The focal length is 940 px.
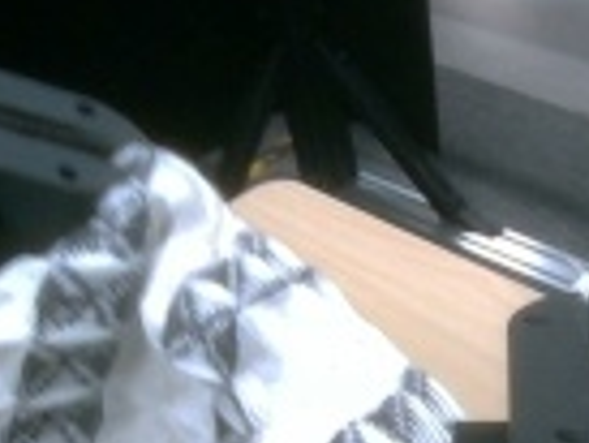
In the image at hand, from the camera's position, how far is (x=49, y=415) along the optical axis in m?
0.138

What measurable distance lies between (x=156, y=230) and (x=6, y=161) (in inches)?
0.89

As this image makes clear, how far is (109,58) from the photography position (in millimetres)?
1403

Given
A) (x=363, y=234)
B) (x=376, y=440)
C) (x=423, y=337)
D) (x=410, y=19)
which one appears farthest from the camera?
(x=410, y=19)

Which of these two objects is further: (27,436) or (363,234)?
(363,234)

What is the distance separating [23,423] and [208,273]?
0.032 meters

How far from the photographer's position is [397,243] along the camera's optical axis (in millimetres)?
598

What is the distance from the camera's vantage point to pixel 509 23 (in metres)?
2.226

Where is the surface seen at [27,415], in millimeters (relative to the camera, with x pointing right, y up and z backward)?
(-35, -27, -136)

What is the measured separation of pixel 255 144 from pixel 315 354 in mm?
1457

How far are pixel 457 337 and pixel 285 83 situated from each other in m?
1.138

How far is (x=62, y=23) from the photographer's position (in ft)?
4.401

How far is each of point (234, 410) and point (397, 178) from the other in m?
1.639

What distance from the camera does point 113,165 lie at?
0.150 meters

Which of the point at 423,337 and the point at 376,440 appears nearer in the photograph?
the point at 376,440

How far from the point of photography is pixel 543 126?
72.31 inches

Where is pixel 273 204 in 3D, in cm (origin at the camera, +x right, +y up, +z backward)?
(-1.2, 1.1, -66.1)

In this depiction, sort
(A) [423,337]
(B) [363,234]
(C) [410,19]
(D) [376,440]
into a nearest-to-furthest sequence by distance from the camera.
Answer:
(D) [376,440] → (A) [423,337] → (B) [363,234] → (C) [410,19]

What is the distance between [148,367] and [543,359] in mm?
66

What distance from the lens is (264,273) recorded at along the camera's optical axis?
146 millimetres

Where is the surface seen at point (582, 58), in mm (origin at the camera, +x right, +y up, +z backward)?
(633, 365, -2022)

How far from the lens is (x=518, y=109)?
190.7 centimetres
